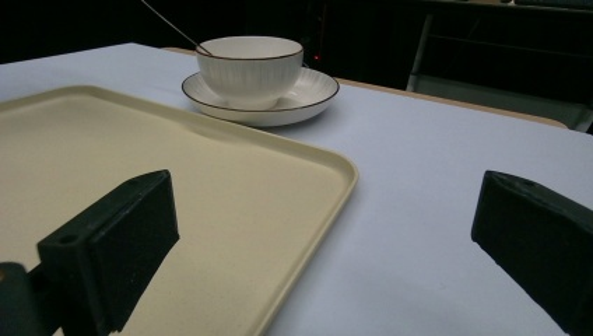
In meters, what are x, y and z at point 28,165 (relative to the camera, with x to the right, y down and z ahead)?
(-0.213, -0.001, 0.241)

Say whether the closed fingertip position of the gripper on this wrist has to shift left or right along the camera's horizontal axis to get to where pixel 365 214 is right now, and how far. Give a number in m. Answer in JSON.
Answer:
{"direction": "right", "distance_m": 0.039}

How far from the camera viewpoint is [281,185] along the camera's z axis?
23.0 cm

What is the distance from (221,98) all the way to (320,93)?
0.117 metres

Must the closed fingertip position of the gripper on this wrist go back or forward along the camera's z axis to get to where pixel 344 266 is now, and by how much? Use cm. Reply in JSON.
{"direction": "forward", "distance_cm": 6.0}

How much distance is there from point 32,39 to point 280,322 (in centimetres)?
111.2

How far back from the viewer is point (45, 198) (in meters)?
0.210

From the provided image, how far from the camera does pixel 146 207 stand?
0.242ft

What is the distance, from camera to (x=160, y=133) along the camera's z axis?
0.295 metres

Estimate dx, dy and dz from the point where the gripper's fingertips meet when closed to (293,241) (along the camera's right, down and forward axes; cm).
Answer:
(-1.1, 3.8, 7.2)

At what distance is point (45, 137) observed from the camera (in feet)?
0.920

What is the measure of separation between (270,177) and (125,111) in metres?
0.208

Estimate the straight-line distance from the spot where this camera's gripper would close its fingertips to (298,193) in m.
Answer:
0.111

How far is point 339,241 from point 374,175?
8.3cm

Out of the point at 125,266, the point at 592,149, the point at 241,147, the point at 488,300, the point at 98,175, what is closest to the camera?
the point at 125,266

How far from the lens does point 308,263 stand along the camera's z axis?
165mm

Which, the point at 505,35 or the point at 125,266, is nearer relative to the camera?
the point at 125,266

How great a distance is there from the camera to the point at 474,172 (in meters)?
0.261

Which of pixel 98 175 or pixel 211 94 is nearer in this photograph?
pixel 98 175

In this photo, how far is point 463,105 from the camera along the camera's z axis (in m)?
0.448

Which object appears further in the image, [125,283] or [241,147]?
[241,147]

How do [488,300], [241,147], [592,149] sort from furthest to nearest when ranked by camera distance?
[592,149], [241,147], [488,300]

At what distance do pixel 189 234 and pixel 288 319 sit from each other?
8.1 centimetres

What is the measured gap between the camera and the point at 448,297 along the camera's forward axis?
158 mm

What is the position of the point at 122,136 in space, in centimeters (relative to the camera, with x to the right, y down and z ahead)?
(-16.5, -3.0, 28.7)

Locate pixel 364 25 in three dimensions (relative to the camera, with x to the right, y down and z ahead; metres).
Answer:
(0.353, -0.731, 1.562)

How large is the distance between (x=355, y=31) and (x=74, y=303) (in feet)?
5.735
